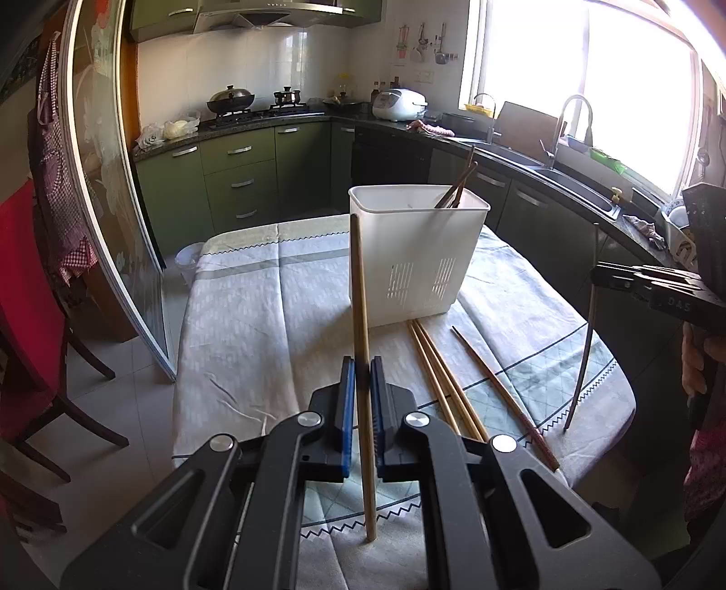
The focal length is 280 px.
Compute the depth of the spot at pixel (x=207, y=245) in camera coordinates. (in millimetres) About 465 millimetres
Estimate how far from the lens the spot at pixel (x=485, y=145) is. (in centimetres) About 116.7 centimetres
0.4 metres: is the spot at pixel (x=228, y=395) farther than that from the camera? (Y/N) N
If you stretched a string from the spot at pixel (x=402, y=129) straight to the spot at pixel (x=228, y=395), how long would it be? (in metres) About 1.319 metres
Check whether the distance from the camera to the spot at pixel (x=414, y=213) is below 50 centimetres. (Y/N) Y
